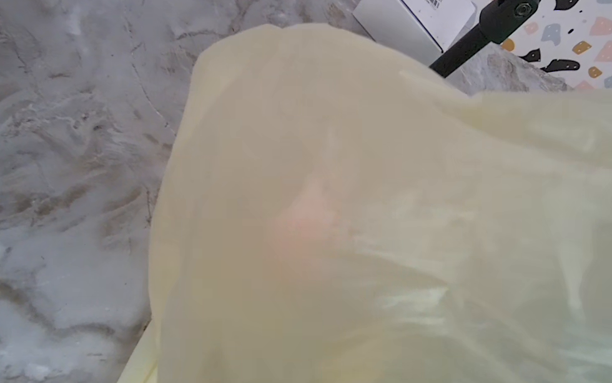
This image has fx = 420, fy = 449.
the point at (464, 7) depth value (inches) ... 17.7
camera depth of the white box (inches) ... 16.4
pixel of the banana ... no banana visible
